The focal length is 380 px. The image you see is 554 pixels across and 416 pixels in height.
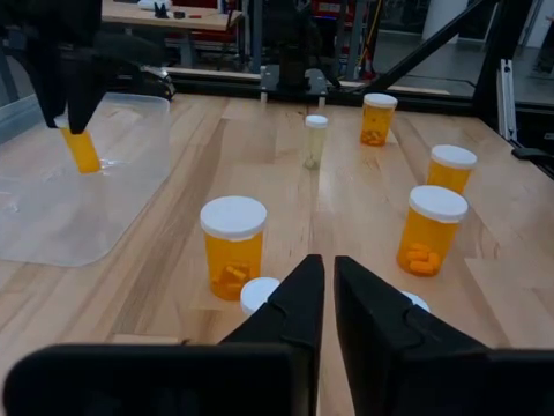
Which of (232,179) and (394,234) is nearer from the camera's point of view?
(394,234)

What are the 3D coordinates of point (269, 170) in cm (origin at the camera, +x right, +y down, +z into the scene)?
(-0.9, -4.8, 47.9)

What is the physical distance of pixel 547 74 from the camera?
12.489 ft

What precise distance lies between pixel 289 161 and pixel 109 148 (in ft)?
0.785

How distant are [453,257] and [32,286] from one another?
14.04 inches

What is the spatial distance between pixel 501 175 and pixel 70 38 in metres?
0.539

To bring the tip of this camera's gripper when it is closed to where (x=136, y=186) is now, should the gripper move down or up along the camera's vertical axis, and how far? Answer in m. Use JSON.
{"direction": "up", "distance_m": 0.041}

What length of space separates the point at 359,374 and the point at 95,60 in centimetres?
36.6

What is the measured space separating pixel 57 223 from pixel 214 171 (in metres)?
0.207

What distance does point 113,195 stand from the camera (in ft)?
1.063

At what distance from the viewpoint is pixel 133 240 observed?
0.345 m

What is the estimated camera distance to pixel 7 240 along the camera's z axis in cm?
30.2

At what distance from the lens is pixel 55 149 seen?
0.489 metres

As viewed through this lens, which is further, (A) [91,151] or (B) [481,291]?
(A) [91,151]

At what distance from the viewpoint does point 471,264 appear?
1.109 ft

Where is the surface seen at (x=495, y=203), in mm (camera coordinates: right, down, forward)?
(266, -5, 437)

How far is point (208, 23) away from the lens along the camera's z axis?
6.918 ft

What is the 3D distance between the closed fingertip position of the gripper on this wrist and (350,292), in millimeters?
25

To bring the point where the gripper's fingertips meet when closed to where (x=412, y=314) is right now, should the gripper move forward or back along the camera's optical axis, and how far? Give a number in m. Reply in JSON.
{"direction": "back", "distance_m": 0.041}

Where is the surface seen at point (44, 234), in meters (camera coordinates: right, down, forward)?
(-0.178, 0.020, 0.295)

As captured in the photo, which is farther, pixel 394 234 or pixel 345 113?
pixel 345 113

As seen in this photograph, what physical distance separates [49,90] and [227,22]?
201.5cm

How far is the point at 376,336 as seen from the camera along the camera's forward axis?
6.7 centimetres

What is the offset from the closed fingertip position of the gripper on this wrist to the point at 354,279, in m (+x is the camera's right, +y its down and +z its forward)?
(0.001, -0.004, -0.022)

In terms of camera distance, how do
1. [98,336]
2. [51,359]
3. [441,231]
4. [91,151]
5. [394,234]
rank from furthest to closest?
[91,151] → [394,234] → [441,231] → [98,336] → [51,359]

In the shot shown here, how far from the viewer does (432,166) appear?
0.370 m

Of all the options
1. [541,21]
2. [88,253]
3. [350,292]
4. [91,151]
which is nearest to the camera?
[350,292]
